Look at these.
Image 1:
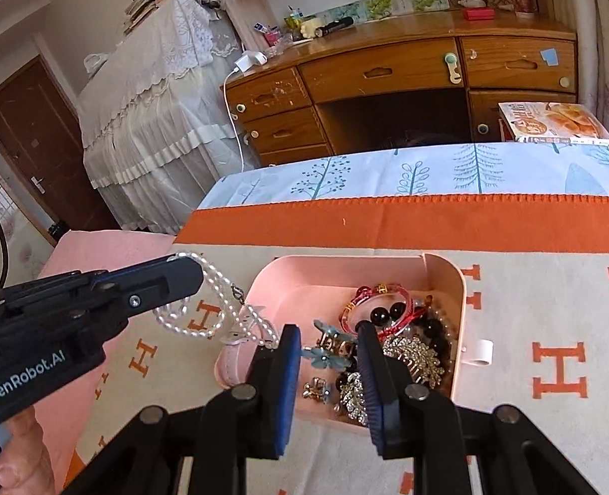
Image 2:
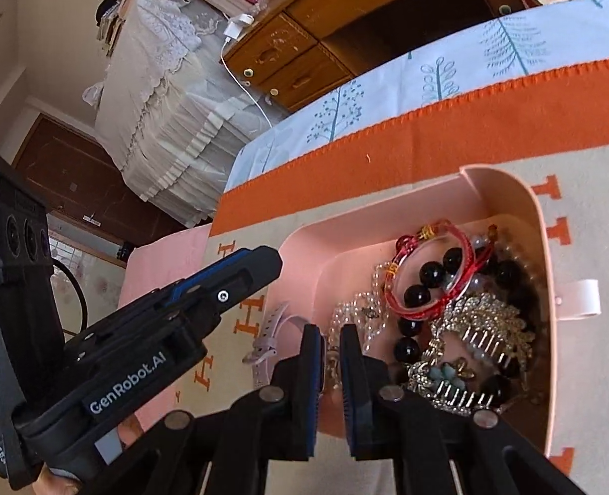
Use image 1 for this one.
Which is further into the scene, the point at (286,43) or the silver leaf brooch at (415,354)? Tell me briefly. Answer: The point at (286,43) is farther.
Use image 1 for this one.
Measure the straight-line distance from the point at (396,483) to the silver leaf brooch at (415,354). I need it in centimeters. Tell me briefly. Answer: About 9.6 cm.
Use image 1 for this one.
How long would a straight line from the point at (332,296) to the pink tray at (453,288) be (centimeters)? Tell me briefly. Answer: Approximately 11.3 cm.
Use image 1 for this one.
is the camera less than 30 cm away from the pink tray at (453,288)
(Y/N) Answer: Y
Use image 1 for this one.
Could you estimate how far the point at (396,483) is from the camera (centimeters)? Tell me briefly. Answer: I'd say 15.5 cm.
